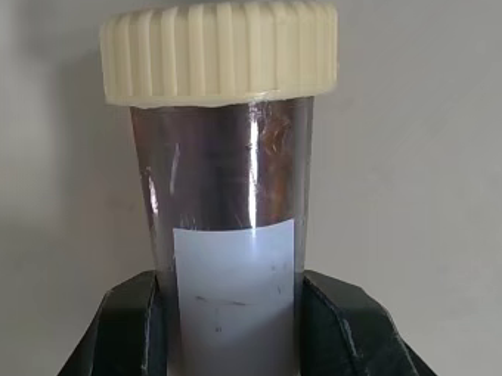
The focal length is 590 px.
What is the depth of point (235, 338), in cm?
8.6
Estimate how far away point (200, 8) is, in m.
0.07
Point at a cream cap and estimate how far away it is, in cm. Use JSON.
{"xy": [241, 52], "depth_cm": 7.2}
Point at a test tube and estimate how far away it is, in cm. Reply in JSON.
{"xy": [219, 81], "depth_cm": 7.3}
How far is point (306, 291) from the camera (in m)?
0.09
